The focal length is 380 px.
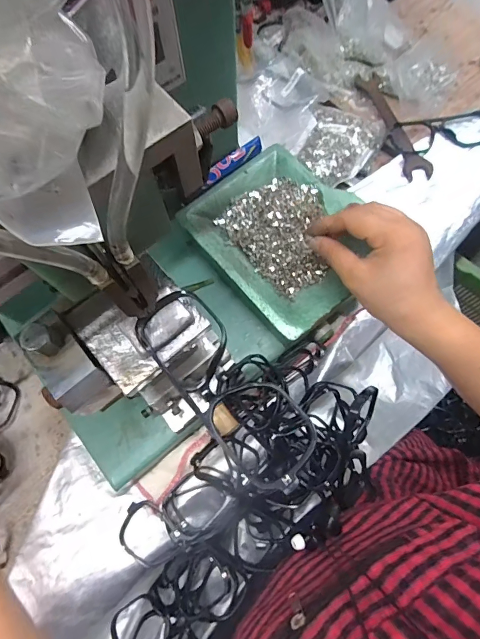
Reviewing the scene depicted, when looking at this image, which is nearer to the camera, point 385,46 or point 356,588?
point 356,588

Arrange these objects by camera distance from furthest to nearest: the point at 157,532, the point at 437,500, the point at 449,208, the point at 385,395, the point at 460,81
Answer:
the point at 460,81
the point at 385,395
the point at 449,208
the point at 157,532
the point at 437,500

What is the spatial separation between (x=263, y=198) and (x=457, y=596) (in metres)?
0.388

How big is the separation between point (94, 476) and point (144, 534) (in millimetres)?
81

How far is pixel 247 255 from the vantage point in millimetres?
425

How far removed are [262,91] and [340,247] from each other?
1.150 feet

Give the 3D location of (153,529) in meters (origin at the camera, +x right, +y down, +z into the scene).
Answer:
(-0.090, 0.219, 0.395)

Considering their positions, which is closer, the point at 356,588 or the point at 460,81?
the point at 356,588

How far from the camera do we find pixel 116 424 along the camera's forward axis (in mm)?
391

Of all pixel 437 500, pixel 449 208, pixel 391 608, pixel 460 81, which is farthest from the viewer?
pixel 460 81

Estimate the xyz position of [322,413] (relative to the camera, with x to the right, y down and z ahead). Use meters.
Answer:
(0.114, 0.131, 0.526)

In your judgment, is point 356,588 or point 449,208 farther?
point 449,208

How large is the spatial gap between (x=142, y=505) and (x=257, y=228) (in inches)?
12.82

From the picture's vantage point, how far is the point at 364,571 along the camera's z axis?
0.843 feet

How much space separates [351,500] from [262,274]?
0.264 meters

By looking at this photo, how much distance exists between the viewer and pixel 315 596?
0.863ft

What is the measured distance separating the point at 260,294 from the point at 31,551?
35.1cm

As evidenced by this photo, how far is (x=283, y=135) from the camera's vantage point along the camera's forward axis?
1.822 ft

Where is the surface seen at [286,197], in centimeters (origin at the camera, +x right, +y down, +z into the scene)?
(5.4, -14.2, 44.3)

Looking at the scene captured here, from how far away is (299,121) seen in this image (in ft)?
1.789

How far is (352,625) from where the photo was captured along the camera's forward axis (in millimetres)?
227

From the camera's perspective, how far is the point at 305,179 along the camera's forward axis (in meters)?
0.458

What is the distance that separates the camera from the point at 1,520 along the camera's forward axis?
416 mm
